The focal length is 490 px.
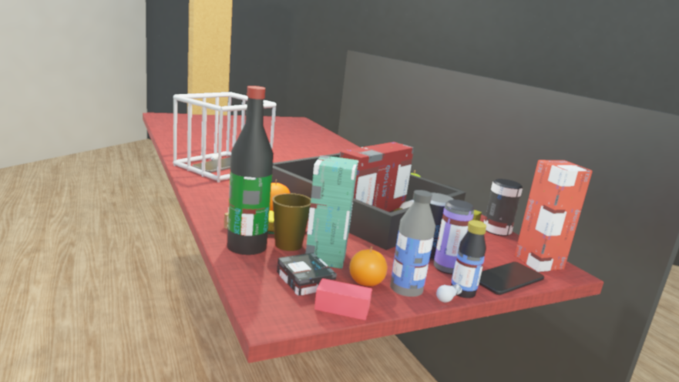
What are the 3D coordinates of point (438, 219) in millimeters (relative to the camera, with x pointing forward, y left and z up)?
(940, -191, -54)

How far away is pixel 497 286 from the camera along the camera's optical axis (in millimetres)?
878

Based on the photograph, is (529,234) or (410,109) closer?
(529,234)

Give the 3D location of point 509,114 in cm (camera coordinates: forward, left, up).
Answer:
(141.5, -49.2, 22.2)

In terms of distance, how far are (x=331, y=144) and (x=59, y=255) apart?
4.826 feet

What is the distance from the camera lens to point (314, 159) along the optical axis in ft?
4.351

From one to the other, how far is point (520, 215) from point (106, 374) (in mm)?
1414

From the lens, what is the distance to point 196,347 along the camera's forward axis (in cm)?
180.5

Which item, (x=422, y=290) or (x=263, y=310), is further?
(x=422, y=290)

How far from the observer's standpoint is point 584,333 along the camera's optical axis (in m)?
1.221

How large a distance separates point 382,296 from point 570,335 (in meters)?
0.711

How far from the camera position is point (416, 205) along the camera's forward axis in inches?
31.31

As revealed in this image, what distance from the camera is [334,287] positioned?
754 mm

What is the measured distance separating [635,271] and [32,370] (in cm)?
178.8

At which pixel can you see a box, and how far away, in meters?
[331, 209], 0.861 meters

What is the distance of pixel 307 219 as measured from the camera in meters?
0.931

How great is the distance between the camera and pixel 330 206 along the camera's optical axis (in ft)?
2.819

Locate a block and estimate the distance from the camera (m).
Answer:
[343, 299], 0.739 m

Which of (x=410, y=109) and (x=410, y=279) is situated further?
(x=410, y=109)

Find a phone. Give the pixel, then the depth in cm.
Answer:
(509,277), 91.9 cm
